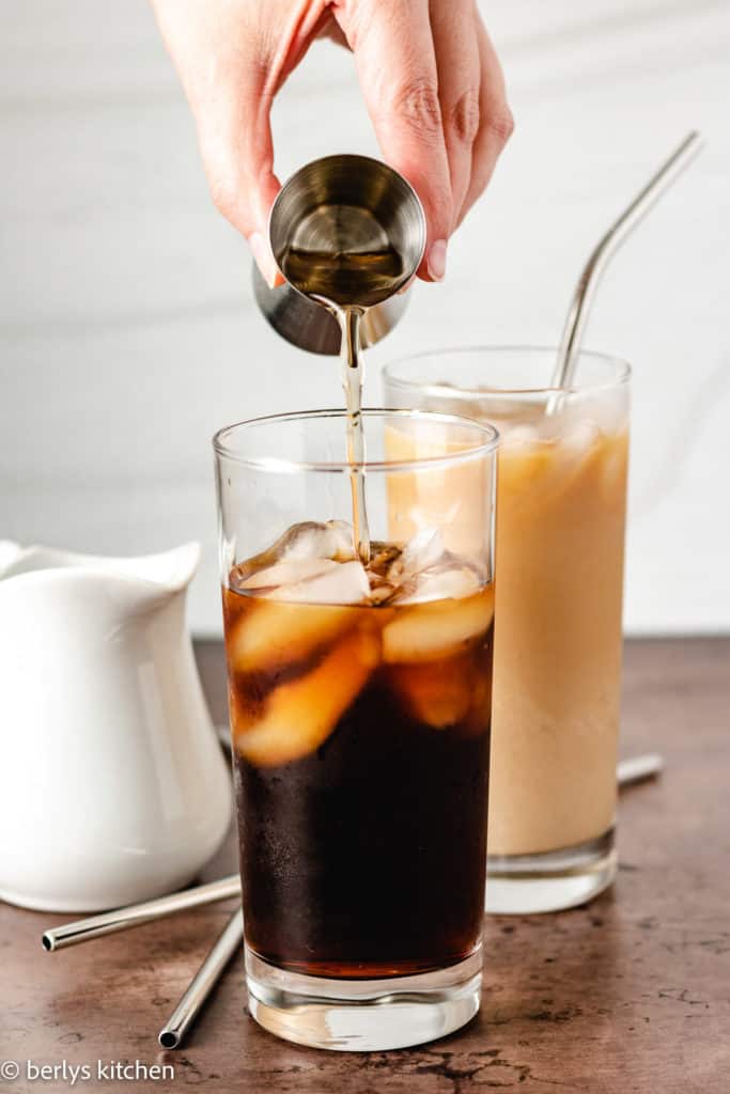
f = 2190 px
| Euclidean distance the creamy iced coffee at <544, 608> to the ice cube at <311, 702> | 9.9 centimetres |
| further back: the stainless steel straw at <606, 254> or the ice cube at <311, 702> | the stainless steel straw |
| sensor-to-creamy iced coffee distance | 60.3 centimetres |
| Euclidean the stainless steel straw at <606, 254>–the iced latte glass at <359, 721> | 17.2 centimetres |
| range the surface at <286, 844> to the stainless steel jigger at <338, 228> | 15.6 centimetres |
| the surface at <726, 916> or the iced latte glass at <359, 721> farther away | the surface at <726, 916> |
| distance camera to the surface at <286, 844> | 53.7 centimetres |
